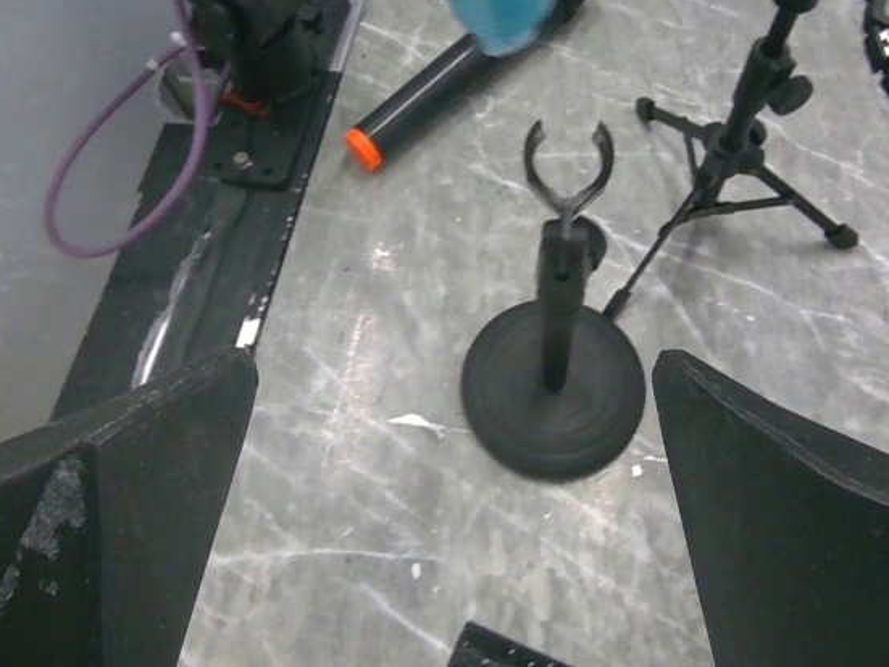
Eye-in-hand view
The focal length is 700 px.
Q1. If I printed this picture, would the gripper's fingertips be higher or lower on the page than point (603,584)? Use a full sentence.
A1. In the picture, the gripper's fingertips appear higher than point (603,584).

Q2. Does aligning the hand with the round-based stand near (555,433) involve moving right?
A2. yes

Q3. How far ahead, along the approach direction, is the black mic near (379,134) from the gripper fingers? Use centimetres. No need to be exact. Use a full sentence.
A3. The approach-axis offset between the TCP and the black mic near (379,134) is 33 centimetres.

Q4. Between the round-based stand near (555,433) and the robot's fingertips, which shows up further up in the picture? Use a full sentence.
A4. The robot's fingertips are further up in the picture.

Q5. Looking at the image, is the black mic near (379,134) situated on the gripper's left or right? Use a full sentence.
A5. With respect to the fingers, the black mic near (379,134) is located on the left.

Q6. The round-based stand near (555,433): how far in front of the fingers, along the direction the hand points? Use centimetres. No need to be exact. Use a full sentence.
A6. Along the tool axis, the round-based stand near (555,433) sits beyond the tool tip by 11 centimetres.

